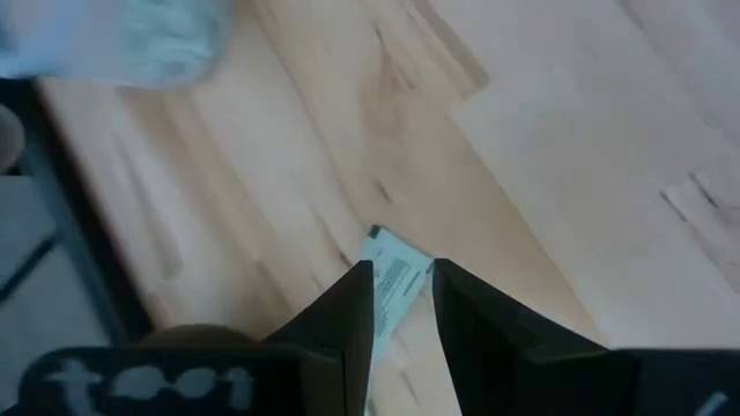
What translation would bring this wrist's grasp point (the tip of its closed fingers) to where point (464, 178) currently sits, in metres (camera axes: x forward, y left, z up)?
(0.050, -0.029, 0.033)

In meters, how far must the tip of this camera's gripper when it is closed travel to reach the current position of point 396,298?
0.068

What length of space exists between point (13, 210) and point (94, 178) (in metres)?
0.072

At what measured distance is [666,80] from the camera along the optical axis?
0.130 m

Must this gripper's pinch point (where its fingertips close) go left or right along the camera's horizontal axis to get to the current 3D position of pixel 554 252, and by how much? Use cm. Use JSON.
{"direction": "right", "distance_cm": 6.2}

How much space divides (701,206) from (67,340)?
0.356 meters

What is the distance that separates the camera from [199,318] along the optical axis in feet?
0.741

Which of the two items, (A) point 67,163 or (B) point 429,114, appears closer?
(B) point 429,114

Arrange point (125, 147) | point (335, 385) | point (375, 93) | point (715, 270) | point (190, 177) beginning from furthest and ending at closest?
1. point (125, 147)
2. point (190, 177)
3. point (375, 93)
4. point (715, 270)
5. point (335, 385)

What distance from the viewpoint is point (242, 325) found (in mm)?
213

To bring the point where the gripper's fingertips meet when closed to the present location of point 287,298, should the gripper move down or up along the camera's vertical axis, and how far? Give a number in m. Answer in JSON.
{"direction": "down", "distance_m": 0.027}

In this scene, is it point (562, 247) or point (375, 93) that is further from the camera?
point (375, 93)

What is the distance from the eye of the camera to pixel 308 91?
7.31 inches

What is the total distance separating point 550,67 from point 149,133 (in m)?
0.226

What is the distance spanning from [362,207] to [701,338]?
5.45 inches

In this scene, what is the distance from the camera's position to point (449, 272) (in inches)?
3.68

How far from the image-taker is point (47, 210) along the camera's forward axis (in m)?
0.250

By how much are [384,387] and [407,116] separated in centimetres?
12.9

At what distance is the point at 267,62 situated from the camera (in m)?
0.194

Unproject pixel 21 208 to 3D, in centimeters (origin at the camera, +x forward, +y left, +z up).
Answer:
(26.3, 25.0, 0.2)

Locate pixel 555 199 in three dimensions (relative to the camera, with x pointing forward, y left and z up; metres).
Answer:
(0.146, -0.072, 0.005)

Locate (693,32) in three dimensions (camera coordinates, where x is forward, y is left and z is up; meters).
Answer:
(0.126, -0.109, 0.061)

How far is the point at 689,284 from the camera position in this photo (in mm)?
132

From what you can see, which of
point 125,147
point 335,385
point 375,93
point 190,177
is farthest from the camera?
point 125,147

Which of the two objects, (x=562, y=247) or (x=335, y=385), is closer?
(x=335, y=385)

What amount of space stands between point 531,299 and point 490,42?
10.6 centimetres

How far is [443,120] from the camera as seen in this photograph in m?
0.161
